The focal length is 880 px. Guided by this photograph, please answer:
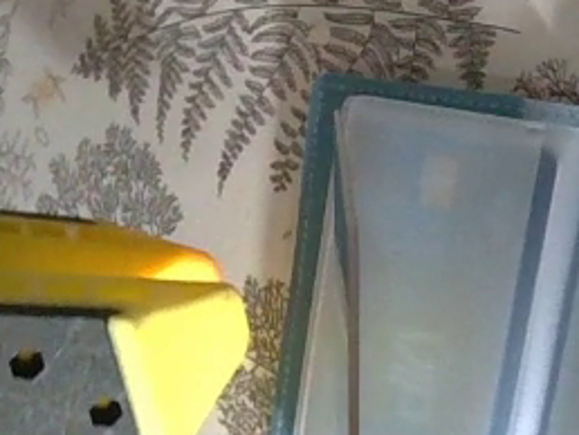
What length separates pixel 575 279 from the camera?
0.552 feet

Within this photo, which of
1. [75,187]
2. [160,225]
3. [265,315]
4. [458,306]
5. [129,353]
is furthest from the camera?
[75,187]

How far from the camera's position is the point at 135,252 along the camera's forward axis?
0.209 meters

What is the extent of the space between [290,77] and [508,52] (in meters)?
0.064

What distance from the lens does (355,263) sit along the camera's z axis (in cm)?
20.3

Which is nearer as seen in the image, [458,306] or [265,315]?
[458,306]

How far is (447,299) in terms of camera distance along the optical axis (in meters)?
0.186

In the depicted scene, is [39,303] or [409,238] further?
[409,238]

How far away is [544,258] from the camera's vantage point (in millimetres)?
172

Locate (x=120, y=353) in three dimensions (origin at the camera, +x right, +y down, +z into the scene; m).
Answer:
(-0.031, 0.025, 0.163)

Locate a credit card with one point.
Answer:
(353, 353)

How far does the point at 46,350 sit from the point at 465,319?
84mm

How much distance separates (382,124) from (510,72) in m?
0.030

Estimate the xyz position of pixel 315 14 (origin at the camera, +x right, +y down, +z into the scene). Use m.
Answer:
(0.007, -0.052, 0.227)

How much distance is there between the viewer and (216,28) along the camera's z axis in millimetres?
252

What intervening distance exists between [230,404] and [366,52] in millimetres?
105

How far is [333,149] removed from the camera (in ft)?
0.692

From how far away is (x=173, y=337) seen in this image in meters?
0.172
